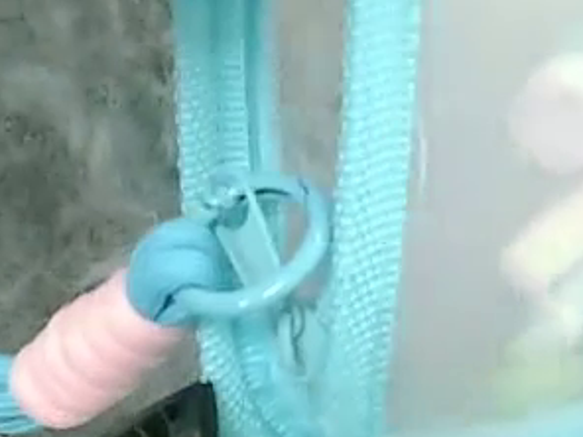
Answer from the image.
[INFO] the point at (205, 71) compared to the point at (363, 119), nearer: The point at (363, 119).
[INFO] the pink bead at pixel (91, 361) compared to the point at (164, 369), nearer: The pink bead at pixel (91, 361).
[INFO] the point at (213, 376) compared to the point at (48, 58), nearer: The point at (213, 376).
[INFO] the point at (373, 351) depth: 12.3 centimetres.
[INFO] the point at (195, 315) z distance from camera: 13.0 centimetres.
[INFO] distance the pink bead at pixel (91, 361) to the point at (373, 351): 4.4 centimetres.
